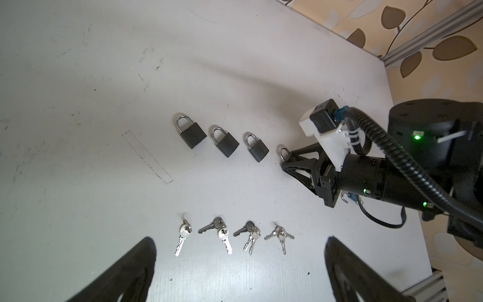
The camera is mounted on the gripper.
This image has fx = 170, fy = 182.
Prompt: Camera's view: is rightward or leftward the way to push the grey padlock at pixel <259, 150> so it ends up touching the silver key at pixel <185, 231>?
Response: Leftward

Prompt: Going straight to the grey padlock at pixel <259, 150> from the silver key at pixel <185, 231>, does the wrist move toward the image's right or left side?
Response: Right

